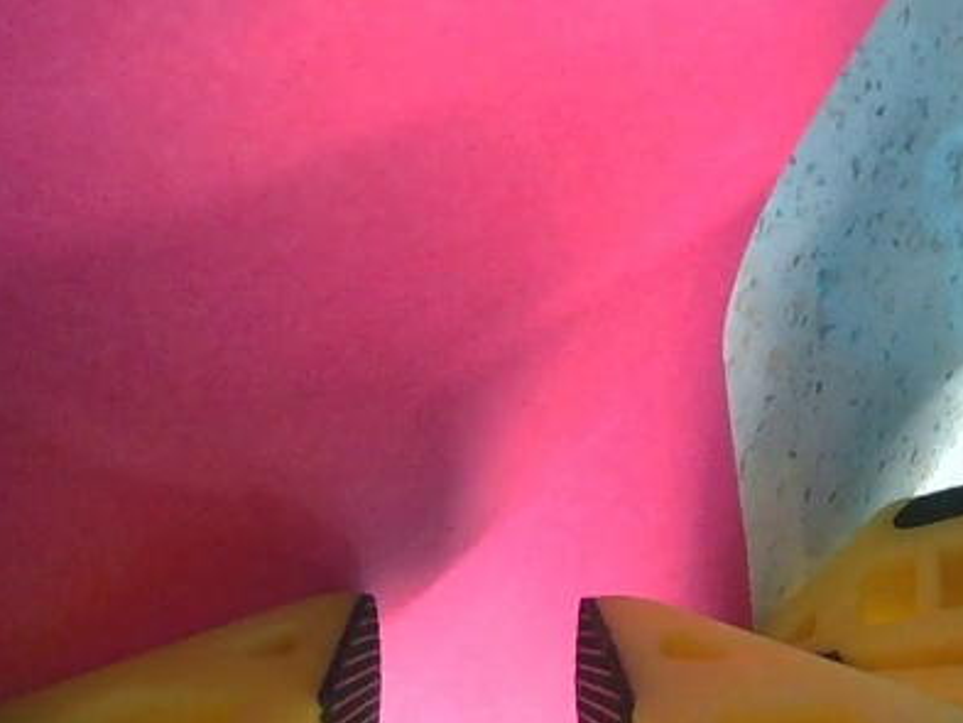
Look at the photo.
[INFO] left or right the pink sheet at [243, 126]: left
